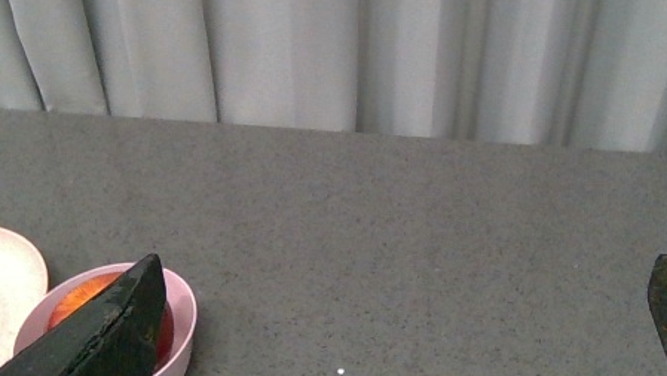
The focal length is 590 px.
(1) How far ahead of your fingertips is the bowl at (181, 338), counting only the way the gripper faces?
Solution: ~213 mm
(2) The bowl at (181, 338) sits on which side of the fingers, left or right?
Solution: Left
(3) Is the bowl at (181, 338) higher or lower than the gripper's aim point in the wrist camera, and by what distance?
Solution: 262 mm down
